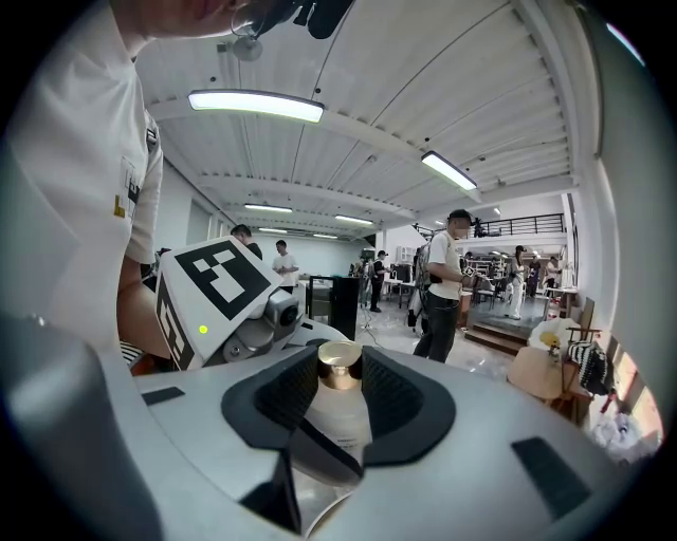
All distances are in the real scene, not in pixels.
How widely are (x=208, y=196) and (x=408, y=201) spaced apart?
5.07m

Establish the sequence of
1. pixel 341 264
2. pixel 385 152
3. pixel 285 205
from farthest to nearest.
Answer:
1. pixel 341 264
2. pixel 285 205
3. pixel 385 152

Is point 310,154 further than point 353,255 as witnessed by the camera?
No

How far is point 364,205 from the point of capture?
3796 millimetres

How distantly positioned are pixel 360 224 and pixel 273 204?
2709mm

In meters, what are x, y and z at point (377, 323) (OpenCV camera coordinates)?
(0.763, 1.249, 3.327)

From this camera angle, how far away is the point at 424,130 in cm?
145.1

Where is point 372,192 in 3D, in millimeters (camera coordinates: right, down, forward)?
(703, -1685, 3427)

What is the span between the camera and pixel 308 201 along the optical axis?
4.09m

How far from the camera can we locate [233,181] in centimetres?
269.9

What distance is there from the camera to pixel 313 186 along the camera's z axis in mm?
3265

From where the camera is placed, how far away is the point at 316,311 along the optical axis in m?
2.39

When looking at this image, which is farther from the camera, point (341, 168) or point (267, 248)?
point (267, 248)

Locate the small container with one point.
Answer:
(340, 417)

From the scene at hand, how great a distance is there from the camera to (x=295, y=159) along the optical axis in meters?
2.29

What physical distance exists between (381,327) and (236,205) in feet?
17.06

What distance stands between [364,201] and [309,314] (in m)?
2.90

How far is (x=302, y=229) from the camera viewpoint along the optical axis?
17.590ft

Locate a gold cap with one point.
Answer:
(340,364)
